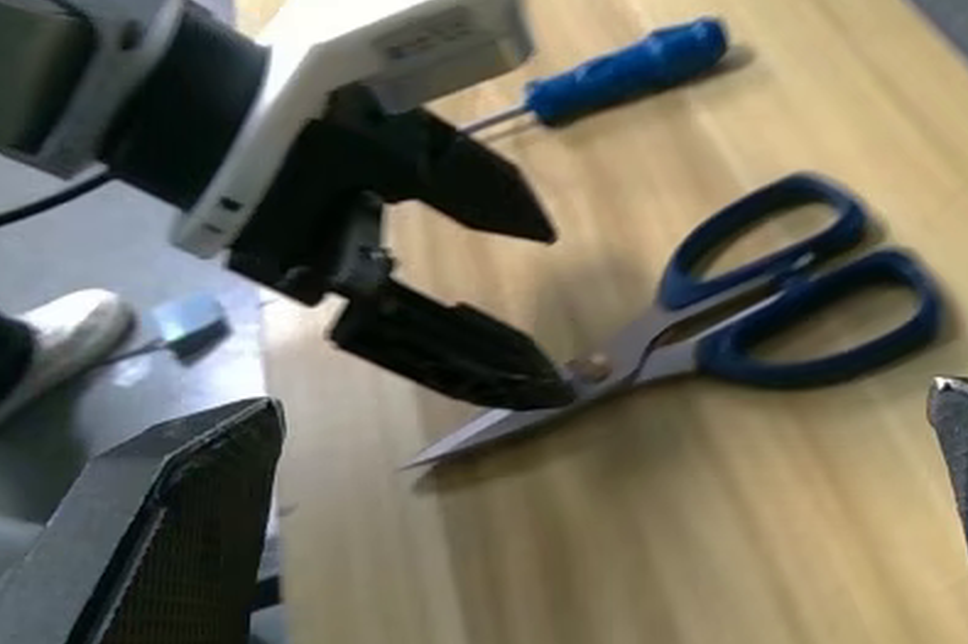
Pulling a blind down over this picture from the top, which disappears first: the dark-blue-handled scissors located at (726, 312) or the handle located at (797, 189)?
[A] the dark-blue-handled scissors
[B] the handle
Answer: B
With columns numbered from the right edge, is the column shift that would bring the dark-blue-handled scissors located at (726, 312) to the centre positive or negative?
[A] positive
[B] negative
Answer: A
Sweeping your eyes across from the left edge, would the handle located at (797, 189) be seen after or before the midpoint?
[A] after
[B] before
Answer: A
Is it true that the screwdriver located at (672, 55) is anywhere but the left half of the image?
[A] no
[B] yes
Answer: B
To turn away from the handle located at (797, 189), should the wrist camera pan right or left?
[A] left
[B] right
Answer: A
